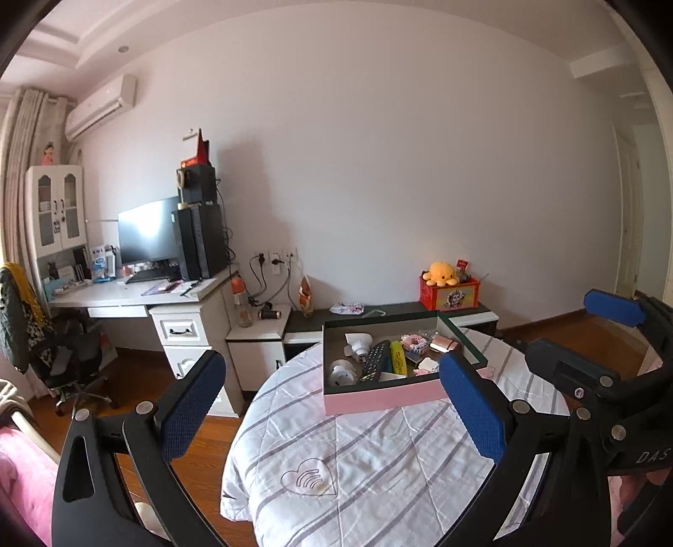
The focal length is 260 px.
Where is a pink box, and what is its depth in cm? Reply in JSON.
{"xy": [368, 396], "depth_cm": 35.5}
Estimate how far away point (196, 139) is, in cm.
106.1
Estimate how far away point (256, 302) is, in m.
1.492
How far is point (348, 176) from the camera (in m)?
1.358
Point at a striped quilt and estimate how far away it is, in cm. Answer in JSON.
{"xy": [384, 477], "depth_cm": 23.9}
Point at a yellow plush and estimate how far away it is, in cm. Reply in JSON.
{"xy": [442, 274], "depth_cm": 130.3}
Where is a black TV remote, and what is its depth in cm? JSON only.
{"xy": [379, 354], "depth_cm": 45.3}
